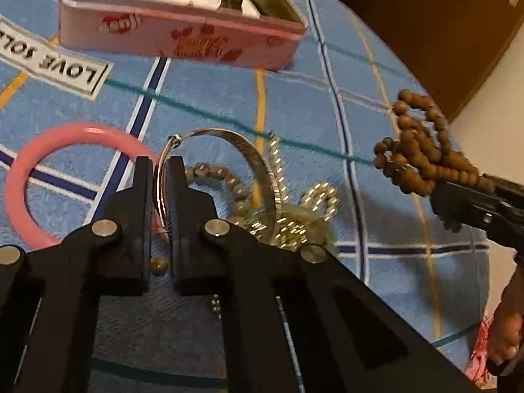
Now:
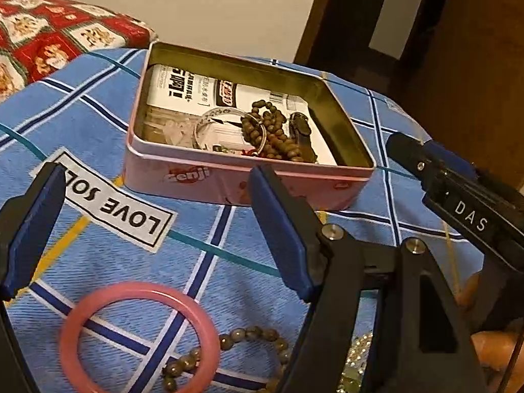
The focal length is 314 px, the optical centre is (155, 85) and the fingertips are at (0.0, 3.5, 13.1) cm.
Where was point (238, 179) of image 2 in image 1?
[170, 27]
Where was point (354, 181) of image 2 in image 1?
[286, 38]
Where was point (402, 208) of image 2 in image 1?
[340, 78]
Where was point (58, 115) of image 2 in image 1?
out of view
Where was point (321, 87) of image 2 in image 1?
out of view
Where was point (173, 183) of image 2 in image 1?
[107, 35]
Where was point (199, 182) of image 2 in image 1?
[132, 32]
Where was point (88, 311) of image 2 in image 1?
[31, 159]
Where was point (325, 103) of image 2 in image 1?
out of view
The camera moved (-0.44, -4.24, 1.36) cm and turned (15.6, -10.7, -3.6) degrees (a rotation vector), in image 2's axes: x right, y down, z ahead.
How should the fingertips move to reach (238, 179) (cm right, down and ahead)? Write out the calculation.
Match in image 1: (170, 27)
Lens distortion: too large to triangulate
Estimated depth: about 19.8 cm
Right of the camera: about 5.5 cm
Down from the camera: about 6.3 cm
From the fingertips = (right, down, depth) - fingertips = (5.5, 6.3, 19.8) - (0.0, 3.5, 13.1) = (5.5, 2.8, 6.7) cm
Between the fingers? no
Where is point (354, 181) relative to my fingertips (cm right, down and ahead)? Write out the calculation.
Match in image 1: (286, 38)
Lens distortion: too large to triangulate
Estimated depth: about 19.6 cm
Right of the camera: about 15.2 cm
Down from the camera: about 7.3 cm
From the fingertips = (right, down, depth) - fingertips = (15.2, 7.3, 19.6) - (0.0, 3.5, 13.1) = (15.2, 3.8, 6.5) cm
Between the fingers? no
